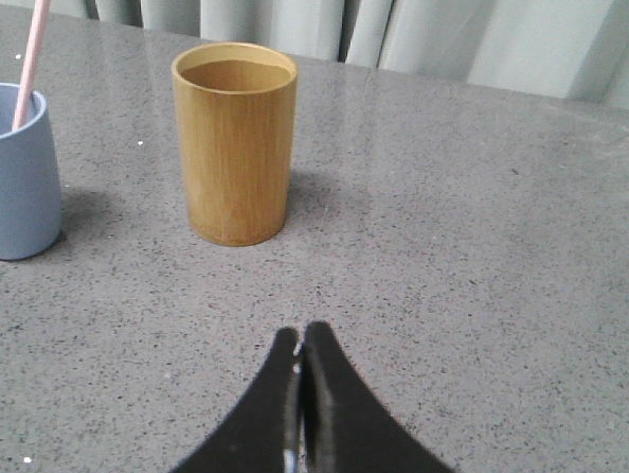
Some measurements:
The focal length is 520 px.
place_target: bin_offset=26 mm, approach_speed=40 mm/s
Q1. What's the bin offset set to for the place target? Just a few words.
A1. 26 mm

Q2. How big is the depth gap between point (x=521, y=22) and the spot @ (x=236, y=141) in inches?
A2. 11.7 inches behind.

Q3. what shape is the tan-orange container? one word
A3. Cylindrical

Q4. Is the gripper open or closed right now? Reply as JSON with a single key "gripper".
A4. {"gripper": "closed"}

Q5. What's the range from the camera to point (x=395, y=459) in inches?
A5. Maybe 2.6 inches.

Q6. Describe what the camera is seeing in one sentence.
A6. Two cup-like containers, one tan-orange and one blue-grey with a pink stick in it, stand on a speckled grey surface with dark gripper tips in the foreground.

